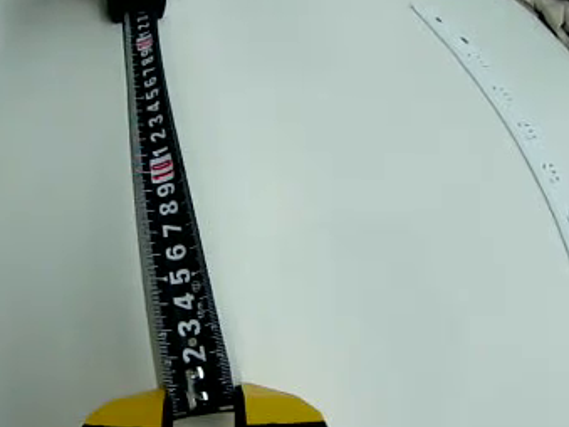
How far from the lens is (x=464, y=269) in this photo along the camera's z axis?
0.182 meters

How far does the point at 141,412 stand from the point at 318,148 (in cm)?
15.3

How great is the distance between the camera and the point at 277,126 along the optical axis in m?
0.192

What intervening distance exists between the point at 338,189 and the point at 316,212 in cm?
2.0

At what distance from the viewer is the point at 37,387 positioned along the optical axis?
0.105 m

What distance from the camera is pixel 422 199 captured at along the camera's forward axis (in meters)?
0.195

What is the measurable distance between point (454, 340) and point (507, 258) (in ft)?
0.246

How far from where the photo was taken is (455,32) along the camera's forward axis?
0.324 metres

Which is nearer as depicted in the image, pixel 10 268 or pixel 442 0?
pixel 10 268

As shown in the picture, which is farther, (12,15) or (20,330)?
(12,15)

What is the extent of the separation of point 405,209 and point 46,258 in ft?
0.595

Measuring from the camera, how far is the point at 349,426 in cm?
13.2

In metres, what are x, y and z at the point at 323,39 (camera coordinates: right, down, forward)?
(0.034, -0.129, 0.244)

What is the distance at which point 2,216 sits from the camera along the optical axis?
0.428ft

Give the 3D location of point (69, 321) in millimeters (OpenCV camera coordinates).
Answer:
(-86, 45, 121)

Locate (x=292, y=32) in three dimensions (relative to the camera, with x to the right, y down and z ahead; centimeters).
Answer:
(1.2, -13.2, 23.9)

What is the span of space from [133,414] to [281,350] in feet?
0.237

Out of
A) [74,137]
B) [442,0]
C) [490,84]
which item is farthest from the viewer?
[442,0]

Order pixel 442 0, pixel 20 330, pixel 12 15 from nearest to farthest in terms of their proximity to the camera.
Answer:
pixel 20 330, pixel 12 15, pixel 442 0

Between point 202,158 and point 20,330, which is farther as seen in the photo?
point 202,158

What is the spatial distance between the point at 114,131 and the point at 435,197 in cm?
18.4

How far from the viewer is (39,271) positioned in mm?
126

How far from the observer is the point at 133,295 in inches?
5.26
